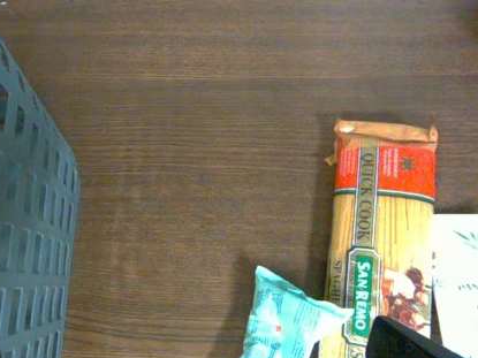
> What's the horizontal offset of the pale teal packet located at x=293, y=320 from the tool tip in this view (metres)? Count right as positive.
+0.089
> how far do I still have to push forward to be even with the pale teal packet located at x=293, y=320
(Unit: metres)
0.166
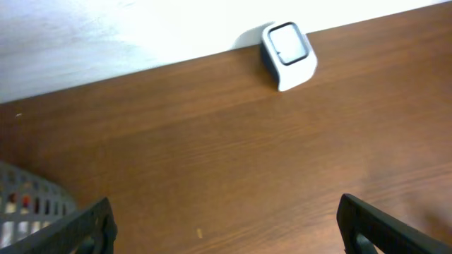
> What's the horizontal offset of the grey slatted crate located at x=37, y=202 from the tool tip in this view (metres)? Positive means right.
-0.260
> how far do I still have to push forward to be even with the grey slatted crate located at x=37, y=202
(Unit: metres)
0.163
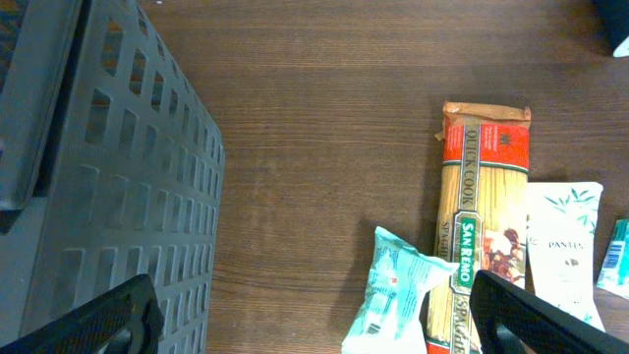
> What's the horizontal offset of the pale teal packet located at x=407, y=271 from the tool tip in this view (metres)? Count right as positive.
+0.089
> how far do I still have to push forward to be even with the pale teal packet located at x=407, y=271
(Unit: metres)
0.166
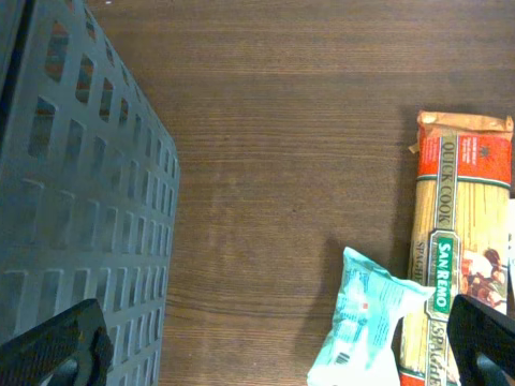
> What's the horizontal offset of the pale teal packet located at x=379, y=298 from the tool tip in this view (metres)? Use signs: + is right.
+0.089
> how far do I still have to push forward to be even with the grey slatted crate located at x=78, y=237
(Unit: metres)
0.081
